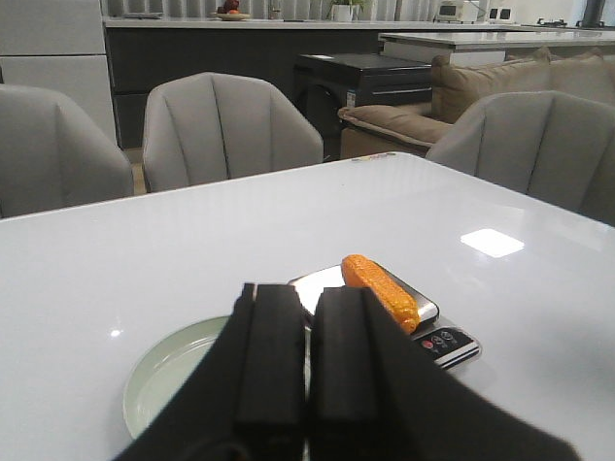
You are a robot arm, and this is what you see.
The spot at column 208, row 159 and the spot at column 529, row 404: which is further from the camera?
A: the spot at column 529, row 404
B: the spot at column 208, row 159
B: the spot at column 208, row 159
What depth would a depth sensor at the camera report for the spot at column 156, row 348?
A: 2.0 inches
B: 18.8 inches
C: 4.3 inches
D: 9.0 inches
B: 18.8 inches
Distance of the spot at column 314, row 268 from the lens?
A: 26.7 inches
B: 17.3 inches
A: 26.7 inches
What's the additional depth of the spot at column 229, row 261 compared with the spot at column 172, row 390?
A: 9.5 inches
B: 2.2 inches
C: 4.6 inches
A: 9.5 inches
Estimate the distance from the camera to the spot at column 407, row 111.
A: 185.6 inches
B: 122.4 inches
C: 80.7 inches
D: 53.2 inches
C: 80.7 inches
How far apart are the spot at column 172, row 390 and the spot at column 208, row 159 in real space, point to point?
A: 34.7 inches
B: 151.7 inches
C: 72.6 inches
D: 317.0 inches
A: 34.7 inches
